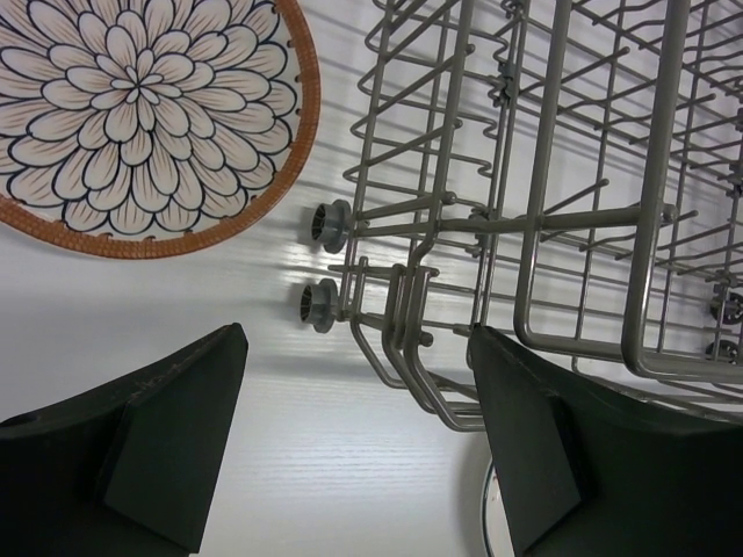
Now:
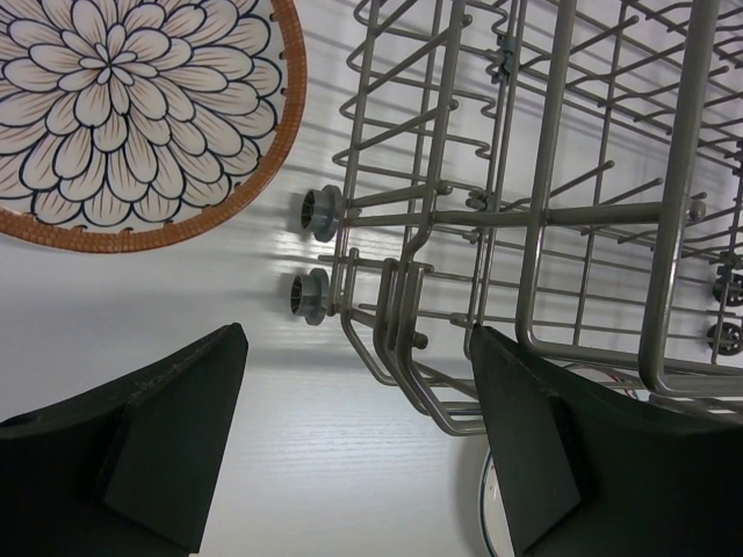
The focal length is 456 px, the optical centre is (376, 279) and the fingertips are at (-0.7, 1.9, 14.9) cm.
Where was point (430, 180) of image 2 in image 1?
[435, 191]
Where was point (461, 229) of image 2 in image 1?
[464, 242]
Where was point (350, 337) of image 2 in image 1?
[358, 340]
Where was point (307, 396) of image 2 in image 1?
[314, 402]
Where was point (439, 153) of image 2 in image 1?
[444, 167]
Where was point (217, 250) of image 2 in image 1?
[231, 259]
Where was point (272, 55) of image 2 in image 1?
[288, 78]
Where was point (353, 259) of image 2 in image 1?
[362, 267]
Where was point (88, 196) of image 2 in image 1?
[114, 206]
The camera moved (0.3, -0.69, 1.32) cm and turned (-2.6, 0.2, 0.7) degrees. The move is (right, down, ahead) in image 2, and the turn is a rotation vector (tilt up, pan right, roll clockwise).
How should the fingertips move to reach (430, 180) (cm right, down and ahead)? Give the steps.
Match in image 1: (435, 191)
Lens distortion: small
With the camera's turn undone = (435, 191) rotated by (2.6, -0.2, -0.7) degrees = (433, 169)
Disparity in y = 169 - 180 = -11 px
Pixels from centre = 169 - 279 = -110 px
Depth = (focal length * move down - pixels from centre * move ahead) / disparity = (456 * (-0.69) - (-110) * 1.32) / (-11) = (-314.64 - (-145.2)) / (-11) = -169.44 / (-11) = 15.4 cm
Right of the camera = (x - centre x) * depth / focal length = (430 - 376) * 15.4 / 456 = 1.8 cm
Down from the camera = (y - centre y) * depth / focal length = (180 - 279) * 15.4 / 456 = -3.3 cm
Offset = (right, down, depth) - fingertips = (1.8, -3.3, 15.4) - (-0.7, 1.9, 14.9) = (2.5, -5.2, 0.5) cm
Between the fingers? no
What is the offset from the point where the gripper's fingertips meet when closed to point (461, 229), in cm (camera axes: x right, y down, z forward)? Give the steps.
Match in image 1: (464, 242)
Lens distortion: small
With the camera's turn undone = (464, 242) rotated by (2.6, -0.2, -0.7) degrees = (462, 220)
Disparity in y = 220 - 229 = -9 px, too small to triangulate
Estimated depth: about 33.8 cm
Right of the camera = (x - centre x) * depth / focal length = (461 - 376) * 33.8 / 456 = 6.3 cm
Down from the camera = (y - centre y) * depth / focal length = (229 - 279) * 33.8 / 456 = -3.7 cm
Offset = (right, down, depth) - fingertips = (6.3, -3.7, 33.8) - (-0.7, 1.9, 14.9) = (7.0, -5.6, 18.9) cm
Between the fingers? no
